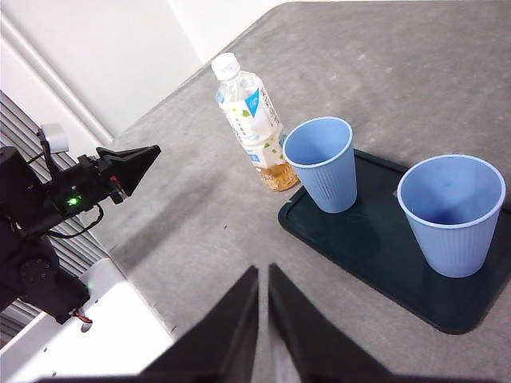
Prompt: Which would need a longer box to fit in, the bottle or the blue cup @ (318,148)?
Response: The bottle.

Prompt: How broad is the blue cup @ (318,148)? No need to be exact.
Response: Around 73 mm.

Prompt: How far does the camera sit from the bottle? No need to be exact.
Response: Around 429 mm.

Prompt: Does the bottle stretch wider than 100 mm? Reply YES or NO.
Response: NO.

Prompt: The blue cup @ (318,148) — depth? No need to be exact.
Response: Around 460 mm.

